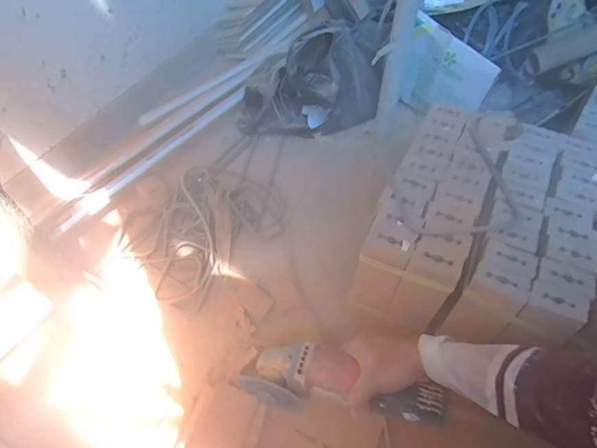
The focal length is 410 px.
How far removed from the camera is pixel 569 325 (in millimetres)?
471

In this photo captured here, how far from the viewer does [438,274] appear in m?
0.519

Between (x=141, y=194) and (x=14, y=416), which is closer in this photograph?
(x=14, y=416)

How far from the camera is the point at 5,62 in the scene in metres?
0.701

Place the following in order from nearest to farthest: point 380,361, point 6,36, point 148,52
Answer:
1. point 380,361
2. point 6,36
3. point 148,52

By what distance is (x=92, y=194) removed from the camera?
33.30 inches

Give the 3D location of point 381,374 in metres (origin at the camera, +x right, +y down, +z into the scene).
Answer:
(0.098, 0.178, 0.480)

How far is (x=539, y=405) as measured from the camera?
1.240 ft

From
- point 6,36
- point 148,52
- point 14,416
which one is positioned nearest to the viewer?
point 14,416

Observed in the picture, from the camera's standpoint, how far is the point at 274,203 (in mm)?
853

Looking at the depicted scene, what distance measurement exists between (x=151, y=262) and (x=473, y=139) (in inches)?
23.55

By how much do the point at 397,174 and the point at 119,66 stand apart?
26.87 inches

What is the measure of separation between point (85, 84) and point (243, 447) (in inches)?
29.96

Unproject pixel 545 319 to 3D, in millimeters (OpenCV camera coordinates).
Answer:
(295, 115, 486)

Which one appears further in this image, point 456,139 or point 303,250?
point 303,250

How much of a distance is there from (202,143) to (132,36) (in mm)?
279

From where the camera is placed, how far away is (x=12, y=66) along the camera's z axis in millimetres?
713

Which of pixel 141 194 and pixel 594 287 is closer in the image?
pixel 594 287

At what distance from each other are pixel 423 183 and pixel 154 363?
0.514m

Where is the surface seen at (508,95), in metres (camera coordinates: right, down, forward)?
(0.539, -0.328, 1.042)

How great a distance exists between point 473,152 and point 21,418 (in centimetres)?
79.1

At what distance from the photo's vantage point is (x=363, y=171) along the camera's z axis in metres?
0.992

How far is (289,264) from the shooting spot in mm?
774
